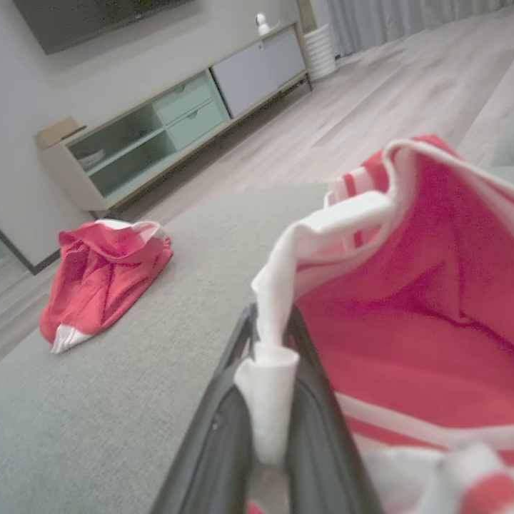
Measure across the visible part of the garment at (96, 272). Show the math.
Real span ≈ 13.6 cm
Edges: (49, 300), (164, 232)
Span in the image = √((164 - 49)² + (300 - 232)²) = 134 px
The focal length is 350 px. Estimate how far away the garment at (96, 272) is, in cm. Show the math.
Distance from the camera = focal length × real span / span in the image = 350 × 13.6 / 134 = 35.5 cm
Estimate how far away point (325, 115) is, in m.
2.047
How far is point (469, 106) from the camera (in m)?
1.335
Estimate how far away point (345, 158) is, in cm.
141.5
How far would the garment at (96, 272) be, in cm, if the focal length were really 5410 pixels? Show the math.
Distance from the camera = focal length × real span / span in the image = 5410 × 13.6 / 134 = 549.1 cm
